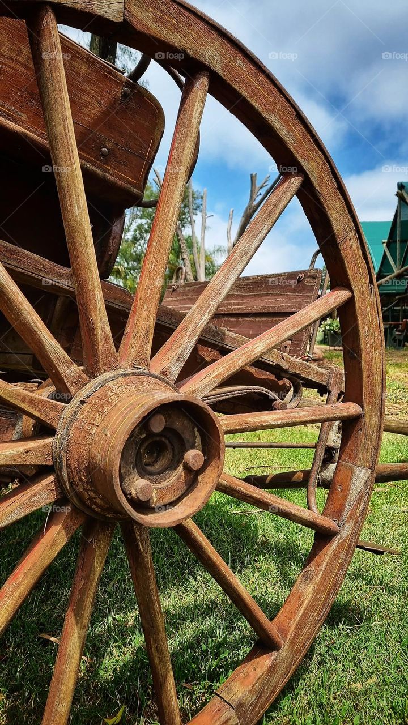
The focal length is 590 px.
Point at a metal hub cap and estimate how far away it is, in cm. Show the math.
Location: (138, 450)
Endpoints: (58, 429), (221, 472)
Span in pixels = sqrt((221 - 58)**2 + (472 - 429)**2) = 169 px
Real span ~ 24.0 cm
Distance from the camera = focal length * real span / span in pixels = 590 * 24.0 / 169 = 83.8 cm
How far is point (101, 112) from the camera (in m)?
0.899
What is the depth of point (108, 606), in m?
0.995
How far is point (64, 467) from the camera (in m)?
0.845
